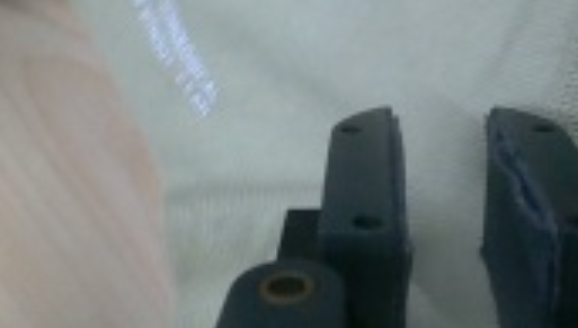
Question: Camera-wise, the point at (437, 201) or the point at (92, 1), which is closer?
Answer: I'd say the point at (437, 201).

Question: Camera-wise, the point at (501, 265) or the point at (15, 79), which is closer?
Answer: I'd say the point at (501, 265).

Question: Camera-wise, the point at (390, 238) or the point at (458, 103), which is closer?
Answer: I'd say the point at (390, 238).

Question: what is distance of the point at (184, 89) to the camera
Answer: That's 5.9 in.

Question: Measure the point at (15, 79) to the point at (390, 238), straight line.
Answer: Best guess: 5.1 in.

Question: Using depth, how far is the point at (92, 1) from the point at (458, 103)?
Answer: Straight line: 3.9 in.

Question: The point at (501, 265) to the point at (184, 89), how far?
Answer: About 3.3 in.

